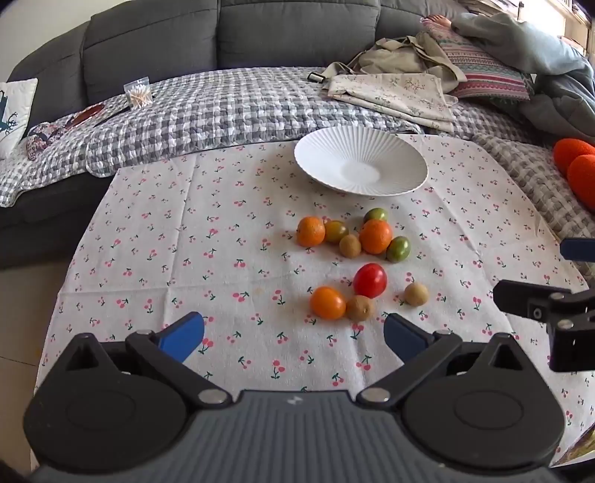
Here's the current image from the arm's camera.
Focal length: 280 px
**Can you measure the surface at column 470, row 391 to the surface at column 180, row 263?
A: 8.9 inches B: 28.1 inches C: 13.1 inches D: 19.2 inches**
C

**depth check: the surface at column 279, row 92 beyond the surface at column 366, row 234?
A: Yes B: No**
A

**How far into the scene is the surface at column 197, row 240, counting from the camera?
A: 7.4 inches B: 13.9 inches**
B

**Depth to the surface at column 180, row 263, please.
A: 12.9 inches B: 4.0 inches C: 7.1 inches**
A

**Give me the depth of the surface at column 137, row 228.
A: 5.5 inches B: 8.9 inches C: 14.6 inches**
C

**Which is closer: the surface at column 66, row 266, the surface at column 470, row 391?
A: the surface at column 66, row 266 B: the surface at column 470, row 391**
B

